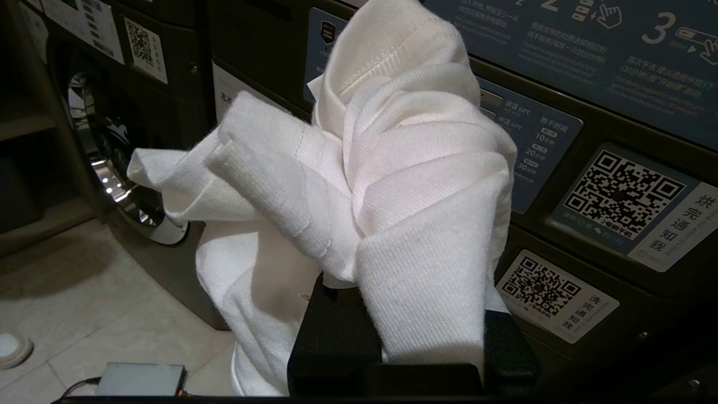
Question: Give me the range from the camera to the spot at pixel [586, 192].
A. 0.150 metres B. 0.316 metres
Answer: B. 0.316 metres

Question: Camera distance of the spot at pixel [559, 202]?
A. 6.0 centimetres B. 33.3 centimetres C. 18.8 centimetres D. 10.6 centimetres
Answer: B. 33.3 centimetres

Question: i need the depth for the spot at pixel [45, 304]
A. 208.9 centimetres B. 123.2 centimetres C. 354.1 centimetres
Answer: B. 123.2 centimetres

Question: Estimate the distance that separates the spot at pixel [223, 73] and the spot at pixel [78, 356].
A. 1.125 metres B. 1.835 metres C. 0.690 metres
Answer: A. 1.125 metres

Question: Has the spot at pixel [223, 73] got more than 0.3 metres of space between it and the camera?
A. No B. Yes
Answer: B. Yes

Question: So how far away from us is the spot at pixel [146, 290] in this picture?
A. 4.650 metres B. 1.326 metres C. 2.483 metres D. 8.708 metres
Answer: B. 1.326 metres

